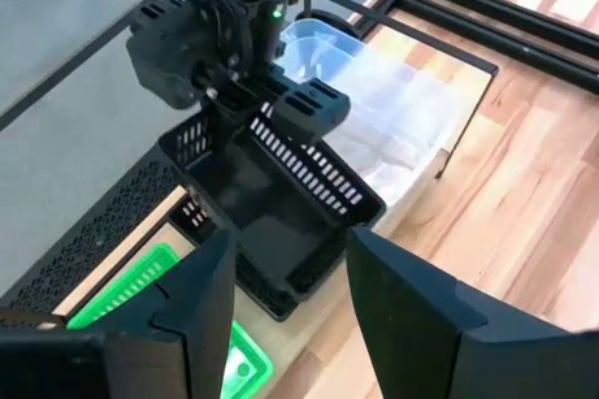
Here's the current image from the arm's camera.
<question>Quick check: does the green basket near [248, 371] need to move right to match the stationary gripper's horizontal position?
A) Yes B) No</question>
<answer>A)</answer>
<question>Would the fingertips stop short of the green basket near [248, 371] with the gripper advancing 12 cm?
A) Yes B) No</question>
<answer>A)</answer>
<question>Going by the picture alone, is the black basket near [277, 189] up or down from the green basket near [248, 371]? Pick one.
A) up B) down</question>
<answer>A)</answer>
